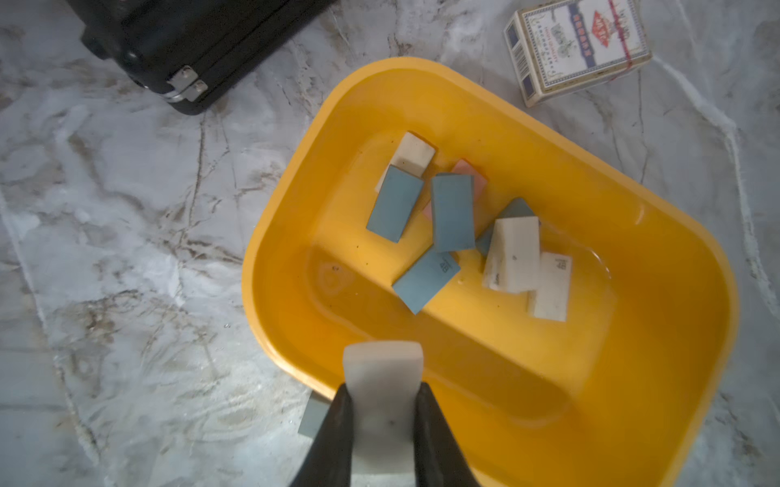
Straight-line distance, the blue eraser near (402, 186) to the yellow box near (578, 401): 19 cm.
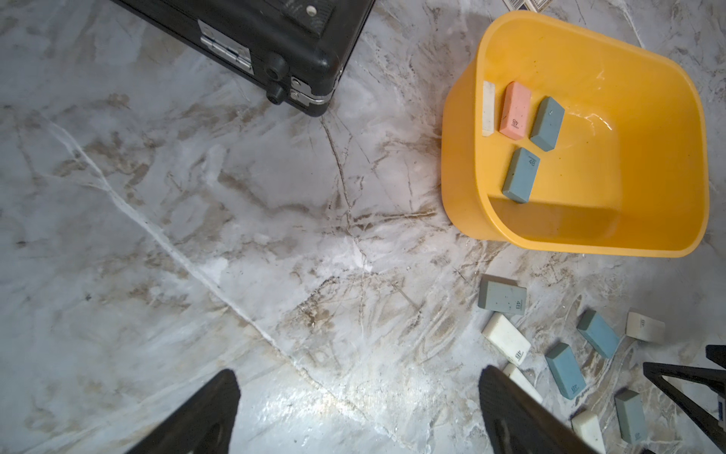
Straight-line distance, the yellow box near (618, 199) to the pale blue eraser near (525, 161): 13 cm.
